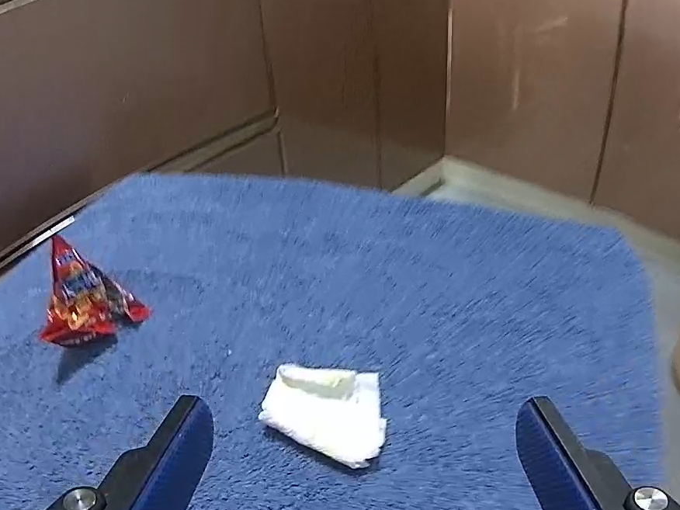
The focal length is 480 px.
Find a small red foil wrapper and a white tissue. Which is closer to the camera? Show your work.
Small red foil wrapper: pixel (85, 303), depth ≈ 32.0 cm
White tissue: pixel (323, 408), depth ≈ 26.7 cm
Comparison: 26.7 < 32.0
Answer: white tissue
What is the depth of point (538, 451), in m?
0.10
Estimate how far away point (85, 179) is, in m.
0.57
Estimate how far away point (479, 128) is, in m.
1.23
